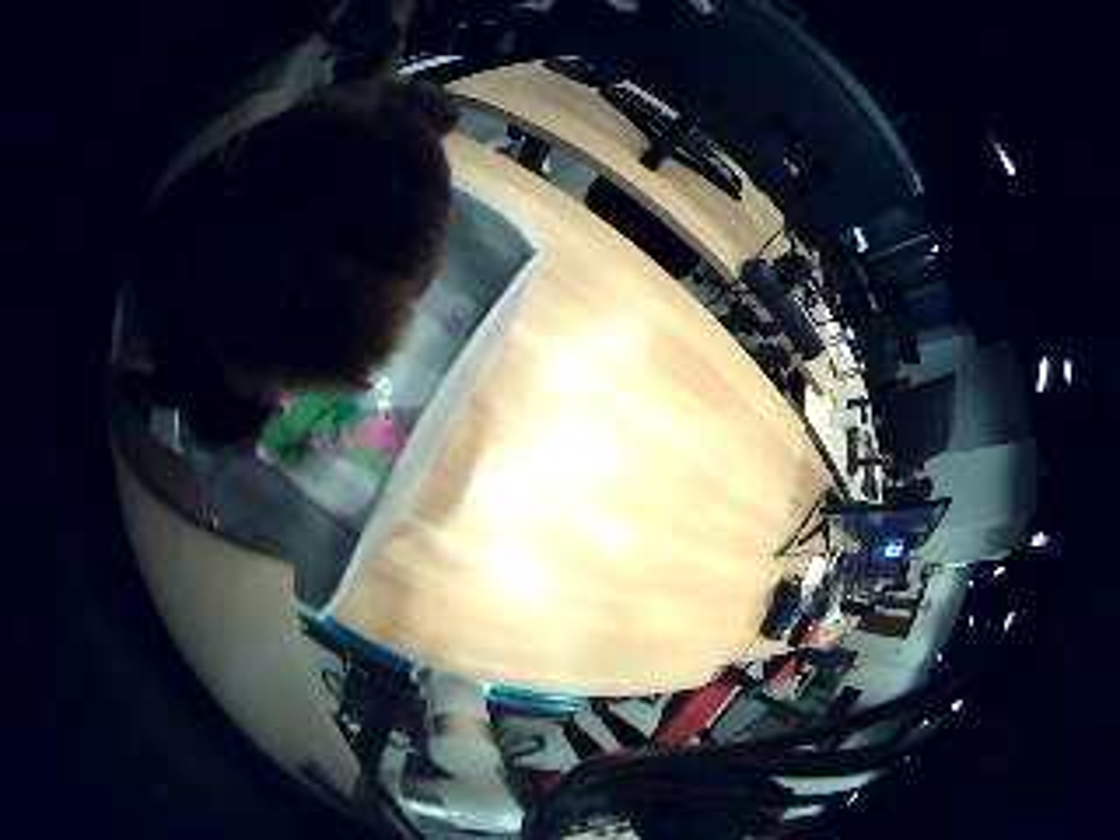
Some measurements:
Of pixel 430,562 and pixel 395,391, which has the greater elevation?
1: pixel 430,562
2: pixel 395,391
2: pixel 395,391
